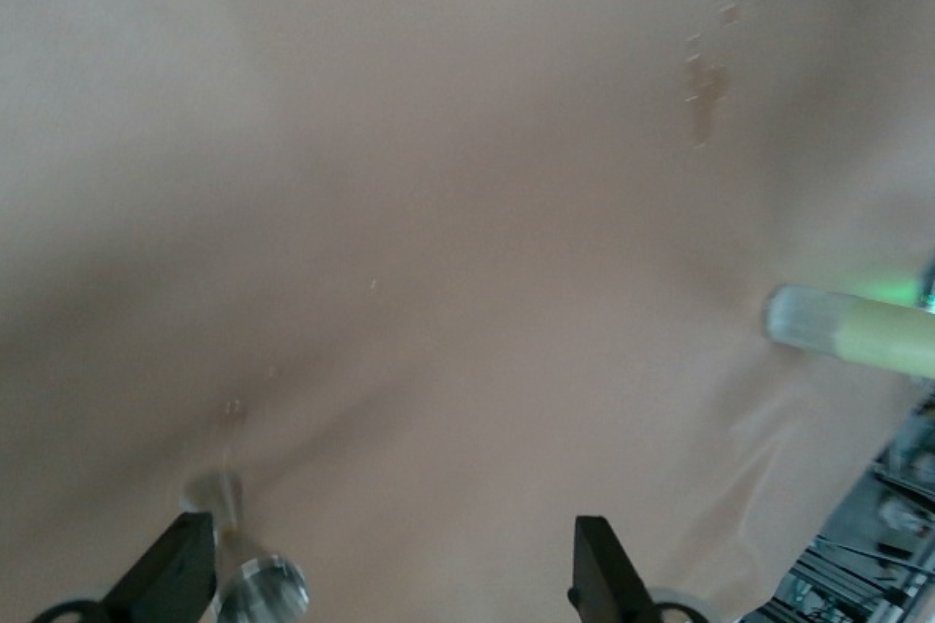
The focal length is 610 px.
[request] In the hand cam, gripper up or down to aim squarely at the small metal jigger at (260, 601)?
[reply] Down.
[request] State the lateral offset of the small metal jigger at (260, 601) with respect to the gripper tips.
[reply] Left by 0.080 m.
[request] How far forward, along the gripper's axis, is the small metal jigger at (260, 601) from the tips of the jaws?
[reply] 0.141 m.
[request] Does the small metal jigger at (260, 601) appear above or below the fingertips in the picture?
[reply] Below.
